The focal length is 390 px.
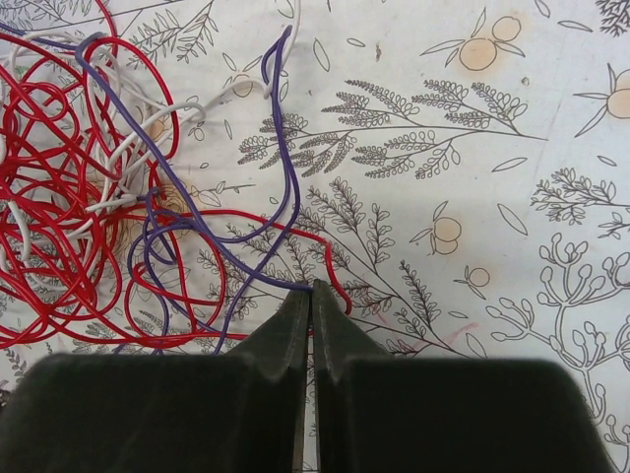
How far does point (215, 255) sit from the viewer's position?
17.1 cm

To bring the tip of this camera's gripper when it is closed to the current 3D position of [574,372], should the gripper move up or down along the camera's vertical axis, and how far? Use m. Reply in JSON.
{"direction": "down", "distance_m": 0.026}

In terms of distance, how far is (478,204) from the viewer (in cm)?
13.4

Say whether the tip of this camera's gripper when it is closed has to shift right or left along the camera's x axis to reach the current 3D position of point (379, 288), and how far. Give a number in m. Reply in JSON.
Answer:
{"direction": "right", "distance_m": 0.026}

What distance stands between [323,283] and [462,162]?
0.214 feet

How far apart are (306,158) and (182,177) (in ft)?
0.19

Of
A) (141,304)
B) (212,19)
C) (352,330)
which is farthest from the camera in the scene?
(141,304)

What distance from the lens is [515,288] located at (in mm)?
134

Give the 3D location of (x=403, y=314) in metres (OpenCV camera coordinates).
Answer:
(0.033, 0.028, 0.148)

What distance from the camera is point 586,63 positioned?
0.393 ft

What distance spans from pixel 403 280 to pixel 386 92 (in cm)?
6.9

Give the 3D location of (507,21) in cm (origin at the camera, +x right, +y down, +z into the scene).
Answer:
(6.3, -7.2, 12.5)

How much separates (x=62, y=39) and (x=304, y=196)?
144mm

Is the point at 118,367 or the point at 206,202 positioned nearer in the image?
the point at 118,367

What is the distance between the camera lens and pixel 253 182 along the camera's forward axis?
0.529 ft

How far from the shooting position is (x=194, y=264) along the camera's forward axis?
0.17 metres

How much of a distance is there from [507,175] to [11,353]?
27.5 cm

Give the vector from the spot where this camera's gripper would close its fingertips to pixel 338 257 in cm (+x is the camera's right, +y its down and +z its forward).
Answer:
(1.0, -1.2, 0.4)

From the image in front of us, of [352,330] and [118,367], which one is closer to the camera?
[118,367]

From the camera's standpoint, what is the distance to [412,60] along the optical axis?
136 millimetres

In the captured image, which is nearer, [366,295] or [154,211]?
[366,295]

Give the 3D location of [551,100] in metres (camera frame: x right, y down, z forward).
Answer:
(0.077, -0.046, 0.124)

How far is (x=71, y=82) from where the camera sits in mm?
185

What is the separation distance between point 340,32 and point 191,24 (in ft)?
0.21

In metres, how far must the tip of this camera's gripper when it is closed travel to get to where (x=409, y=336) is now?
0.04

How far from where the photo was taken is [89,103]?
6.55 inches

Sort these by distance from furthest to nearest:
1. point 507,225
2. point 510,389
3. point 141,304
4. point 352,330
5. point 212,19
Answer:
point 141,304 > point 212,19 > point 507,225 > point 352,330 > point 510,389
